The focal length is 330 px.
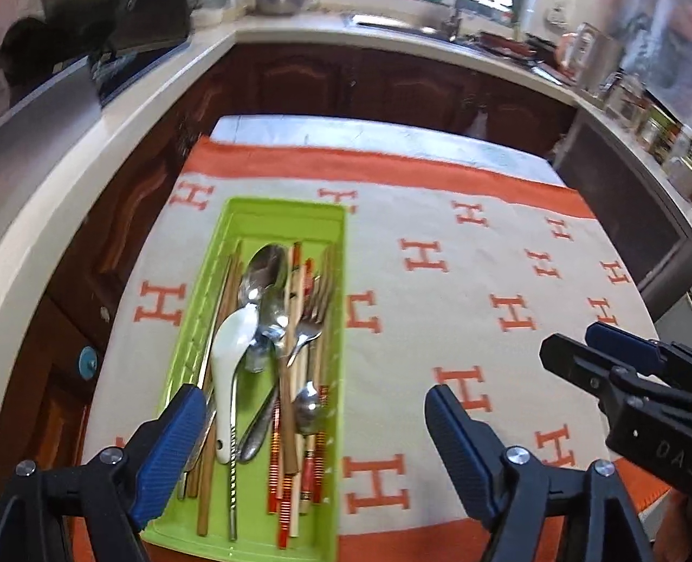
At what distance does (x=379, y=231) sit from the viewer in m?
0.370

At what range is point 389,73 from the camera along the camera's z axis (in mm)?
818

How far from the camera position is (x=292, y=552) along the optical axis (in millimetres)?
165

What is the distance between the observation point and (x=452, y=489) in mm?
211

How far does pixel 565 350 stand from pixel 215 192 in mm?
386

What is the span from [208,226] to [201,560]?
12.55 inches

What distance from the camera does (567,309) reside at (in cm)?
34.2

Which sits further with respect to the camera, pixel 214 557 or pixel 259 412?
pixel 259 412

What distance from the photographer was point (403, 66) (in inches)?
31.60

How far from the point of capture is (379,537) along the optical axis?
183 millimetres

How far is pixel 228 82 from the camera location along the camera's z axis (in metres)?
0.765

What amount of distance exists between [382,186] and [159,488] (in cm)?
41.0

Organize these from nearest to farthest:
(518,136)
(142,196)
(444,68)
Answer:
(142,196) < (444,68) < (518,136)

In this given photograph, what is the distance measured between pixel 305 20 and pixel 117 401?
1102mm

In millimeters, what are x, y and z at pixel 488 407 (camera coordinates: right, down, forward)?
(126, 108, 257)

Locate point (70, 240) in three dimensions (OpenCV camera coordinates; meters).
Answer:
(-0.277, -0.045, 0.250)

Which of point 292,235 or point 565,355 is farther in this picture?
point 292,235
